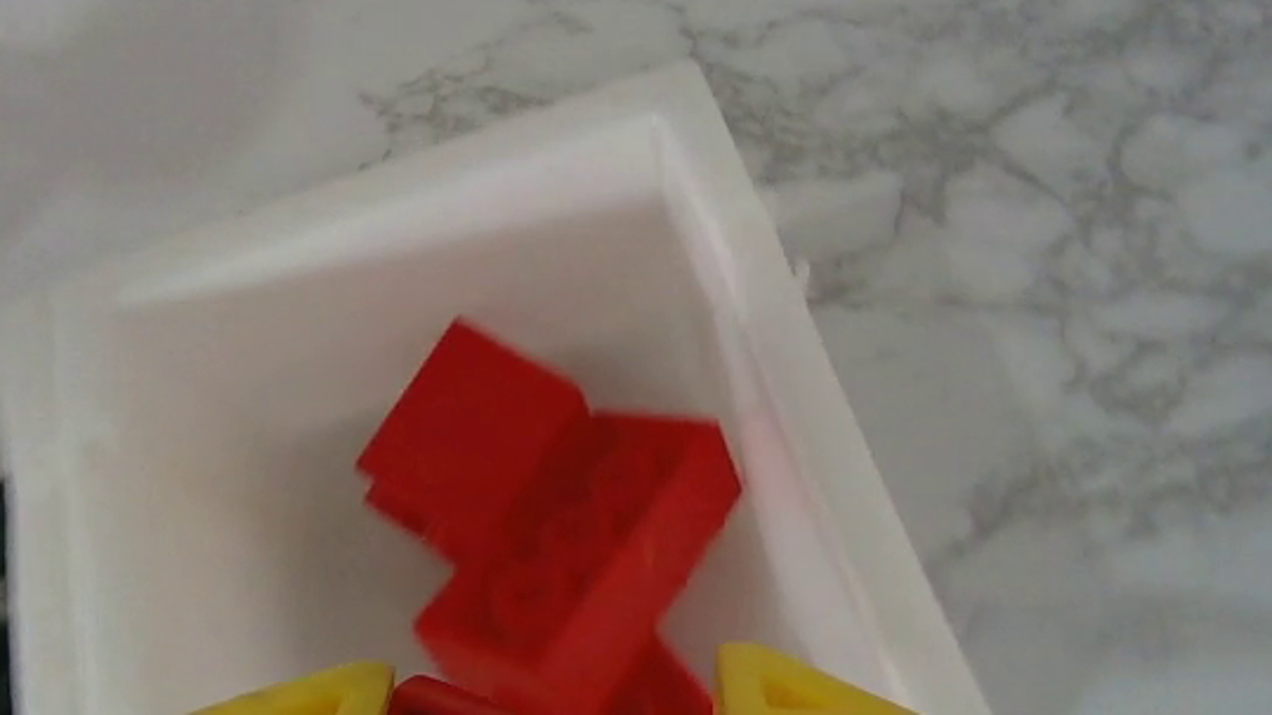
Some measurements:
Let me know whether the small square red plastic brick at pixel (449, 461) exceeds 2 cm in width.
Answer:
yes
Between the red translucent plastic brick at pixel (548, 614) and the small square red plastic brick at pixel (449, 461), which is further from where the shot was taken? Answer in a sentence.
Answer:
Depth comparison of the small square red plastic brick at pixel (449, 461) and the red translucent plastic brick at pixel (548, 614): the farther is the small square red plastic brick.
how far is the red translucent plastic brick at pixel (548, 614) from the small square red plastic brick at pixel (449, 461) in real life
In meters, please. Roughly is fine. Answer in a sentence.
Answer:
The small square red plastic brick at pixel (449, 461) and the red translucent plastic brick at pixel (548, 614) are 0.04 m apart.
